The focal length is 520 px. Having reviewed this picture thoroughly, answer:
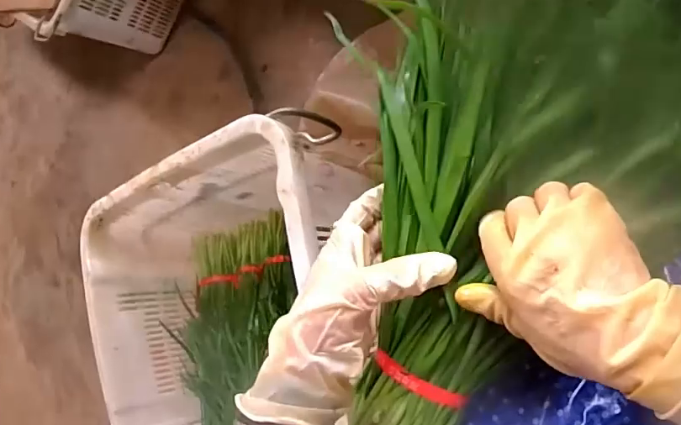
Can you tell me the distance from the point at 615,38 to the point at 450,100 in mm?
132

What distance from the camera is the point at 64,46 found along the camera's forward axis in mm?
1603

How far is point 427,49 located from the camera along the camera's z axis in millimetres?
317

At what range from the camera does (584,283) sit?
0.239 m

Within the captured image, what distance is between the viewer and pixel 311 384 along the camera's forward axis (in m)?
0.307

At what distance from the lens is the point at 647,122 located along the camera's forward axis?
0.299 m

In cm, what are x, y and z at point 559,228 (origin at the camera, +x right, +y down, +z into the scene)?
(11.4, 0.8, 25.4)

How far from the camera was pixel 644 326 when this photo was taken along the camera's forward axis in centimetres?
21.6

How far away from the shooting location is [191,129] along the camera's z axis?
3.698 ft

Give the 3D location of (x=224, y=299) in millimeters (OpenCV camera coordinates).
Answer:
(-204, 143, 865)

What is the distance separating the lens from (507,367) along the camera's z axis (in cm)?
35.9

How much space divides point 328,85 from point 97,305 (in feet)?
1.665

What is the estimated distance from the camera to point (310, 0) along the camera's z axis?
967mm

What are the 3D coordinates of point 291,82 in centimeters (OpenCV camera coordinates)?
(-10.3, -24.7, 97.4)
